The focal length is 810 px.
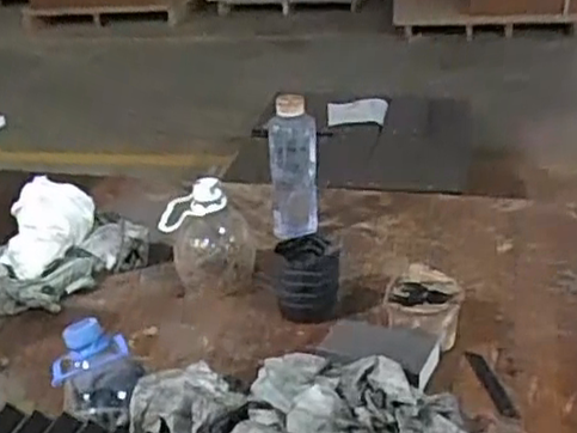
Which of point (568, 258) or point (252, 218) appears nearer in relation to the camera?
point (568, 258)

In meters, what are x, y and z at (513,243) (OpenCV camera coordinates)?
(0.258, 0.031, 0.949)

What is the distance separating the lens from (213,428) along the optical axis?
0.655 metres

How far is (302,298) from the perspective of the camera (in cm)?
84.6

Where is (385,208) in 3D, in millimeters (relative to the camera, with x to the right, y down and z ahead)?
(124, -10, 1046)

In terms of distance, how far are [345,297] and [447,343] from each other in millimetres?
150

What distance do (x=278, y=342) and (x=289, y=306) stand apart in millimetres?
40

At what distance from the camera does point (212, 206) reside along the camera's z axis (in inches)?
34.18

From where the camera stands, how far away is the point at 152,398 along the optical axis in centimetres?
66.6

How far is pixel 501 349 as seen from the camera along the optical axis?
0.776 metres

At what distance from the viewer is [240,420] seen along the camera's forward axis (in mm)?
666

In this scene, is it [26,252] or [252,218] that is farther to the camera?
[252,218]

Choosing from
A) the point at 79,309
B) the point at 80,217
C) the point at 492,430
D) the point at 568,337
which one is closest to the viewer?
the point at 492,430

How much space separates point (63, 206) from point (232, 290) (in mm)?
245

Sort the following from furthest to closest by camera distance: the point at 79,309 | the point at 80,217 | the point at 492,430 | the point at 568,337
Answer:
the point at 80,217 > the point at 79,309 > the point at 568,337 > the point at 492,430

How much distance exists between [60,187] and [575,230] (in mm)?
617

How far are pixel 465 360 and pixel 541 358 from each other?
0.069 m

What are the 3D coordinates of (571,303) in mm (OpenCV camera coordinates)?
(289, 89, 845)

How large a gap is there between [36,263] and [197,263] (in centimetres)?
20.6

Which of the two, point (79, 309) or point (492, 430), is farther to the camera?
point (79, 309)

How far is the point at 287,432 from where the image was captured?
2.127 ft

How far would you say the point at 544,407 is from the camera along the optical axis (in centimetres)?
71.1

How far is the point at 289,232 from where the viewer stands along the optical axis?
999mm
